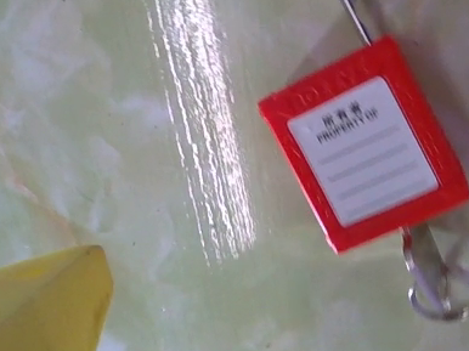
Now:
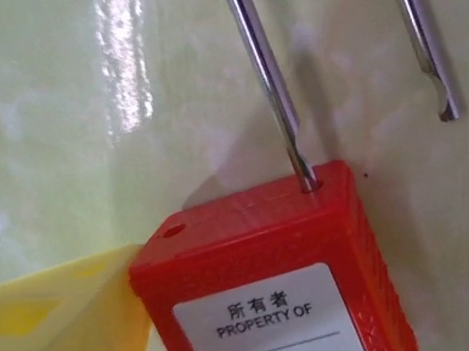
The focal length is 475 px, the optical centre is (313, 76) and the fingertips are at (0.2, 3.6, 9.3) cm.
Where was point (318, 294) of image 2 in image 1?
[380, 101]
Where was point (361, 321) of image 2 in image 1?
[410, 115]
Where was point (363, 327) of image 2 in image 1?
[412, 119]
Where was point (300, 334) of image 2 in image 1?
[372, 132]
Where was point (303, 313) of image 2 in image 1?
[372, 117]
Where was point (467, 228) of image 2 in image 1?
out of view
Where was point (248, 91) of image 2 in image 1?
out of view
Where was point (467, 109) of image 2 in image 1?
out of view
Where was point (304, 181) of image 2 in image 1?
[364, 38]
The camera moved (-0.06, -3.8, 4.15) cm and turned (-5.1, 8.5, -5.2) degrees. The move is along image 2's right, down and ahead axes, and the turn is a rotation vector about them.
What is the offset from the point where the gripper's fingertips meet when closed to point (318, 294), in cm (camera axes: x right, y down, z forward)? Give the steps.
In image 1: (380, 101)
Lens distortion: small
Without the rotation = (380, 101) rotated by (5.1, -8.5, 5.2) degrees = (309, 61)
Disparity in y = 61 - 294 = -233 px
Pixels from centre = 61 - 76 = -15 px
Depth = (focal length · move down - pixels from centre · move ahead) / disparity = (475 · (-3.8) - (-15) · 4.15) / (-233) = (-1805 - (-62.25)) / (-233) = -1742.75 / (-233) = 7.5 cm
Right of the camera = (x - centre x) · depth / focal length = (318 - 313) · 7.5 / 475 = 0.1 cm
Down from the camera = (y - centre y) · depth / focal length = (294 - 76) · 7.5 / 475 = 3.4 cm
From the fingertips = (right, down, depth) - fingertips = (0.1, 3.4, 7.5) - (0.2, 3.6, 9.3) = (-0.1, -0.2, -1.8) cm
Would closing now pinch that exact spot? yes
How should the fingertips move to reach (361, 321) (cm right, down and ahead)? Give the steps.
In image 1: (410, 115)
Lens distortion: small
Without the rotation = (410, 115) rotated by (5.1, -8.5, 5.2) degrees = (336, 78)
Disparity in y = 78 - 321 = -243 px
Pixels from centre = 78 - 76 = 2 px
Depth = (focal length · move down - pixels from centre · move ahead) / disparity = (475 · (-3.8) - 2 · 4.15) / (-243) = (-1805 - 8.3) / (-243) = -1813.3 / (-243) = 7.5 cm
Right of the camera = (x - centre x) · depth / focal length = (361 - 313) · 7.5 / 475 = 0.8 cm
Down from the camera = (y - centre y) · depth / focal length = (321 - 76) · 7.5 / 475 = 3.9 cm
From the fingertips = (right, down, depth) - fingertips = (0.8, 3.9, 7.5) - (0.2, 3.6, 9.3) = (0.6, 0.3, -1.8) cm
Would closing now pinch that exact spot? yes
